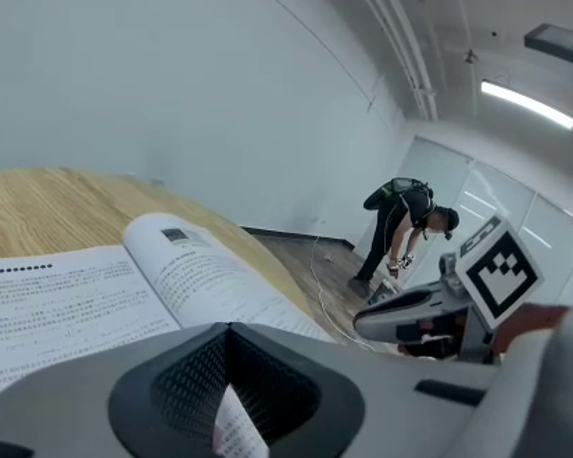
Q1. Is an open book visible?
A1. Yes

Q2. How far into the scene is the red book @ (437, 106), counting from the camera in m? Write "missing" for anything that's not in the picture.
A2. missing

Q3. Between the point at (182, 58) and the point at (286, 257), which is further from where the shot was taken?
A3. The point at (286, 257) is the farther one.

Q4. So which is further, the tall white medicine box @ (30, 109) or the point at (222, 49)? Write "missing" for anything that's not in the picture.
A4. missing

